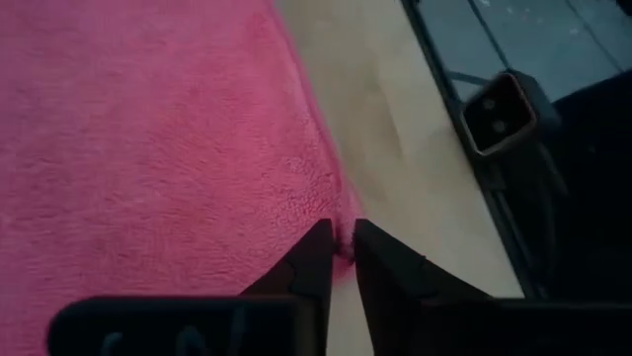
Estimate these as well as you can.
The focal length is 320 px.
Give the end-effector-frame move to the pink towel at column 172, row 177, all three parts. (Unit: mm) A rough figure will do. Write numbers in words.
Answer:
left: seventy-seven millimetres, up: eight millimetres, forward: forty millimetres
